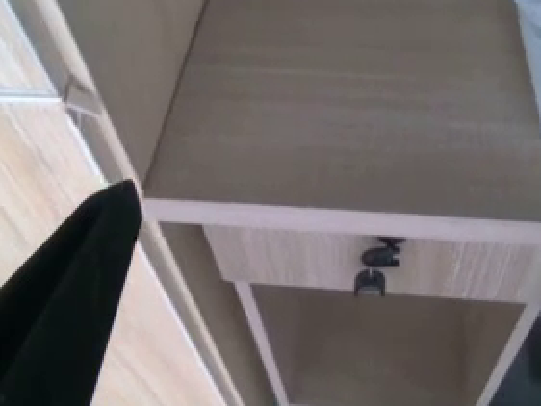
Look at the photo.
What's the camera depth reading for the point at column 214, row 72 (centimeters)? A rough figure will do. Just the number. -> 51
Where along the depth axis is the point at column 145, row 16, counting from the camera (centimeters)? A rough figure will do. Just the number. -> 43
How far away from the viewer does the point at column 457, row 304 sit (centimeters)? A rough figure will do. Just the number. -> 98
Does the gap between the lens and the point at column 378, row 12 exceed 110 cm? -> No.
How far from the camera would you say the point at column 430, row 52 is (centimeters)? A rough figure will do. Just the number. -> 50
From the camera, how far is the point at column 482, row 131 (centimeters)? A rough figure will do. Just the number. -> 45
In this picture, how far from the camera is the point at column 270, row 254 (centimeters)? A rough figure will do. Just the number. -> 50
